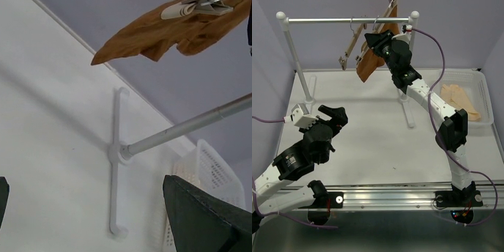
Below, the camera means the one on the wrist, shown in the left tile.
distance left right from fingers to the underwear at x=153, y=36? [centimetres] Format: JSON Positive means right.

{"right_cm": 8}

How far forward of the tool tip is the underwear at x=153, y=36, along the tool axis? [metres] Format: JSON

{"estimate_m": 0.28}

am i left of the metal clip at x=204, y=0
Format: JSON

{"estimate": true}

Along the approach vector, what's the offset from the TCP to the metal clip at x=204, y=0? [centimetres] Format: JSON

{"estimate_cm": 23}

